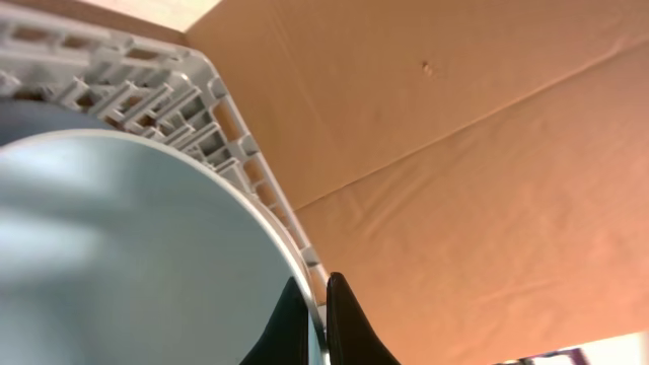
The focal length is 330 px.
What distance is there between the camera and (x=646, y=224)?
47.2cm

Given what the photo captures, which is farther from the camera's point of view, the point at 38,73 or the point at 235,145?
the point at 235,145

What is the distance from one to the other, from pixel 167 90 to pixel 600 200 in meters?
0.65

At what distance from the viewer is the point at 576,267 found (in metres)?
0.51

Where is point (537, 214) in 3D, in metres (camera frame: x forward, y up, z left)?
(0.513, -0.053, -0.340)

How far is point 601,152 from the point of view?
1.533ft

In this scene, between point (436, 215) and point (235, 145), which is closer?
point (235, 145)

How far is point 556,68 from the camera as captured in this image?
46.1 centimetres

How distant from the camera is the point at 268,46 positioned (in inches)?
23.22

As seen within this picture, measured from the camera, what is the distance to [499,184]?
51.9 cm

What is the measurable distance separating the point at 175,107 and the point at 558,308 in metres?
0.68

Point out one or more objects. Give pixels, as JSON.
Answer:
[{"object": "plate", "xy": [133, 252]}]

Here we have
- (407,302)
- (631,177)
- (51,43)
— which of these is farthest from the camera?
(407,302)

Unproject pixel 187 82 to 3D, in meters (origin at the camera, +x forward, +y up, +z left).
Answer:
(0.478, 0.143, 0.196)

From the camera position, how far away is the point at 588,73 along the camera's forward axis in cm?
45.0

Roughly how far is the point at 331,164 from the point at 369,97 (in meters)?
0.14

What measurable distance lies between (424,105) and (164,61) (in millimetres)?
386

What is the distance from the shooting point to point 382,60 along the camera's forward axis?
0.53 metres
